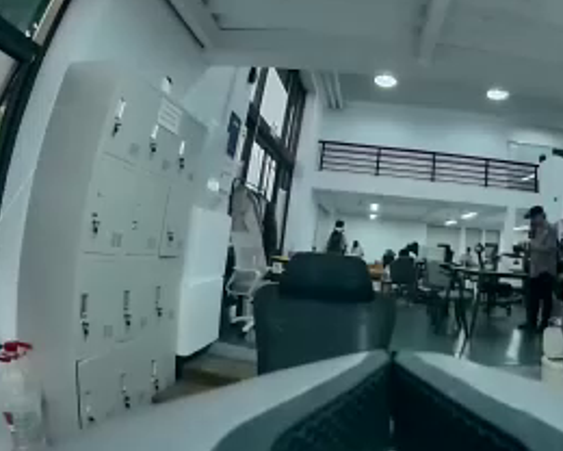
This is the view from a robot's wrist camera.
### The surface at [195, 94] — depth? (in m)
Approximately 2.81 m

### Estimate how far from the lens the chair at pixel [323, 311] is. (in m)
Approximately 1.18 m

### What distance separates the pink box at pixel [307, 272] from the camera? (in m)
Not found

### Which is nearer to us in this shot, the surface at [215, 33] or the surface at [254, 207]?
The surface at [215, 33]

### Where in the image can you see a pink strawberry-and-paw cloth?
Not in the image

